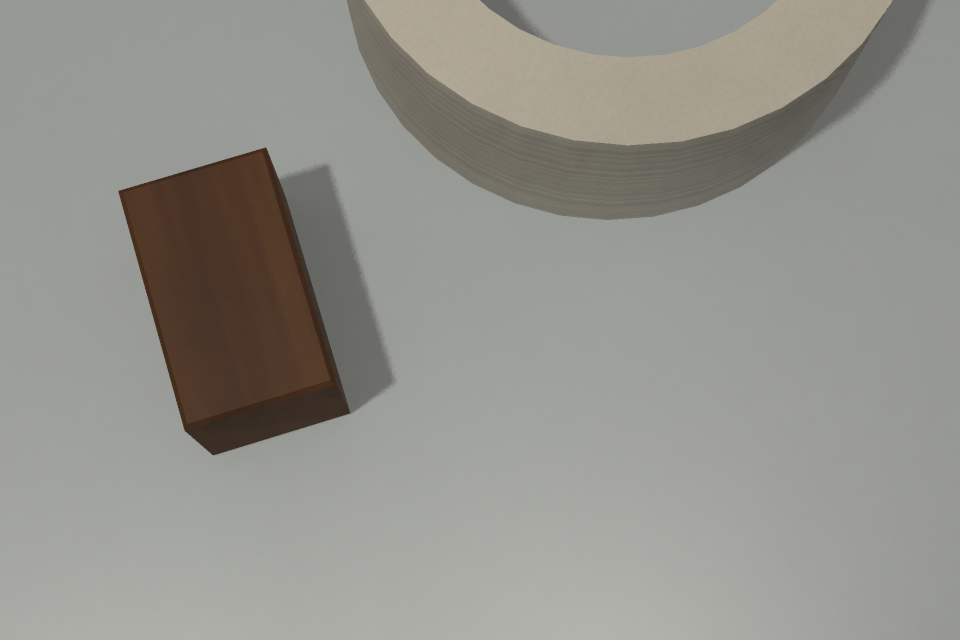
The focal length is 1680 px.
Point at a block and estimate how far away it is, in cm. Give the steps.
Position in the image: (233, 303)
Opposite edges: (192, 169), (271, 436)
Size in pixels = √((271 - 192)² + (436 - 169)²) = 278 px
Actual size ≈ 5.3 cm
Distance from the camera = focal length · actual size / size in pixels = 1680 · 5.3 / 278 = 32.0 cm
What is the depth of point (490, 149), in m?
0.313
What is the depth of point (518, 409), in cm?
33.0
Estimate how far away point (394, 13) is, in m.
0.297
